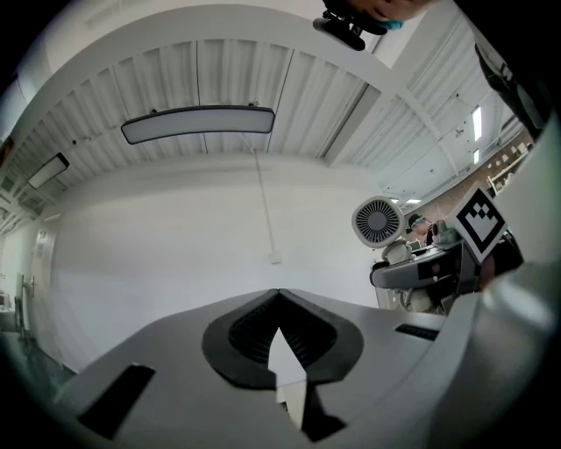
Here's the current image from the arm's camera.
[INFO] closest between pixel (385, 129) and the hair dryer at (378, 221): the hair dryer at (378, 221)
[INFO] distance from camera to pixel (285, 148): 140.8 cm
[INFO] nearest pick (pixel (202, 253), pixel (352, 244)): pixel (202, 253)
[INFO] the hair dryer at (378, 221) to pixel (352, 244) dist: 113.2 cm
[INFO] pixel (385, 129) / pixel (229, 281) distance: 221.4 cm
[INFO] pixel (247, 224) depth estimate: 102.7 cm
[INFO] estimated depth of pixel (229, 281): 83.2 cm
